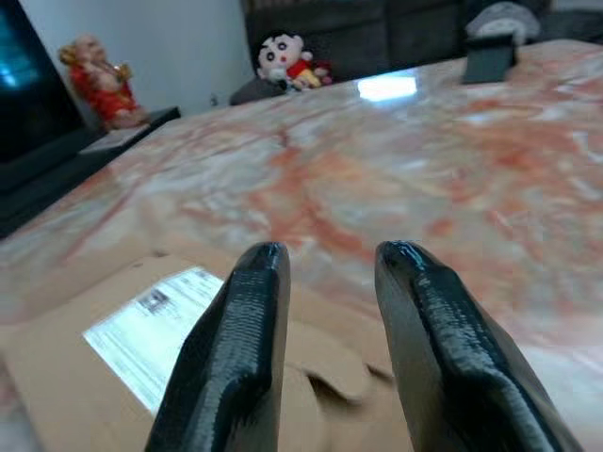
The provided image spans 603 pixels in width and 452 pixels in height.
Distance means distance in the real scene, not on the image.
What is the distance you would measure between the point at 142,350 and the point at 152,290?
0.197 feet

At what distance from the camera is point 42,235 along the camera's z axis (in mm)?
463

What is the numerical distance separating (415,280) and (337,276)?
19.1 cm

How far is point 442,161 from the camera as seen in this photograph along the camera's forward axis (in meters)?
0.380

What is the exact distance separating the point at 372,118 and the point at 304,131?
3.92 inches

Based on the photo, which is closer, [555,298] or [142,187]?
[555,298]

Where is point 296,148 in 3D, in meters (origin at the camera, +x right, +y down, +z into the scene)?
(-0.010, -0.101, 0.514)

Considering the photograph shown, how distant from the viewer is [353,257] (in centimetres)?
27.8

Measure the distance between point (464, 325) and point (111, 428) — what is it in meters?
0.184

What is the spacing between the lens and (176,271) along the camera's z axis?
292mm

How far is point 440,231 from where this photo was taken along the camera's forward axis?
282mm

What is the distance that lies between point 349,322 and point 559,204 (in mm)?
185

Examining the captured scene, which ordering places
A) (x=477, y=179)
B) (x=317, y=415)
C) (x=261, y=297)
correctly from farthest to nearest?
(x=477, y=179) → (x=317, y=415) → (x=261, y=297)

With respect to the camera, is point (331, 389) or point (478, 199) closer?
point (331, 389)

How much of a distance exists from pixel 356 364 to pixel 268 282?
5.17 inches

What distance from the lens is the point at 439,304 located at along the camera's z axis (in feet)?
0.218

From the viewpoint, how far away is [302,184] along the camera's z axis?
40.8cm

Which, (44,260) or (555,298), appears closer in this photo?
(555,298)

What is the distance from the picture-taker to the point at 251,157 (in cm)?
52.2

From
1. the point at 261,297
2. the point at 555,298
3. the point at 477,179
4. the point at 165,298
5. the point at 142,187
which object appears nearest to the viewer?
the point at 261,297

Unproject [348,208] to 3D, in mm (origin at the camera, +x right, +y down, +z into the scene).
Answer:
(39, -14, 342)

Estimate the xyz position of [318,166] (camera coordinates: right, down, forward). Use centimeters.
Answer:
(1.7, -6.6, 44.0)

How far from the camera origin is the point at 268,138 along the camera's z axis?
577 millimetres
